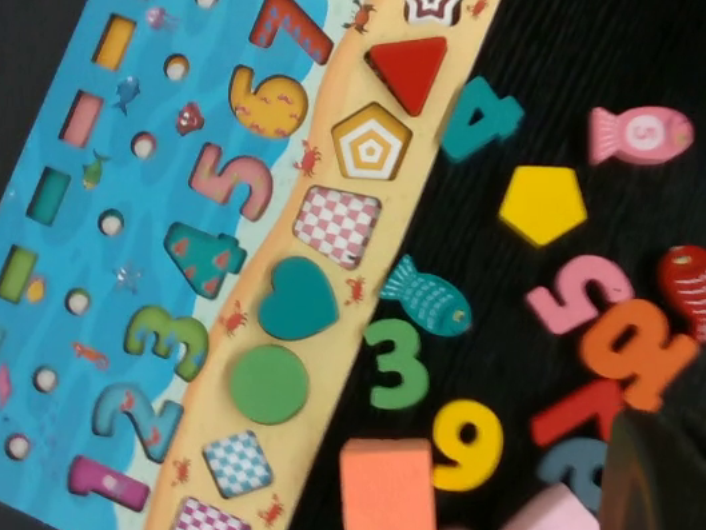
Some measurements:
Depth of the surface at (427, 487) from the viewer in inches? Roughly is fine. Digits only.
13
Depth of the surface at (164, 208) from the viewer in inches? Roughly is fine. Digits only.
15
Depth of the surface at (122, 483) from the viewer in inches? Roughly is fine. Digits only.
14
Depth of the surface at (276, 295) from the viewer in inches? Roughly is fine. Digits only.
14
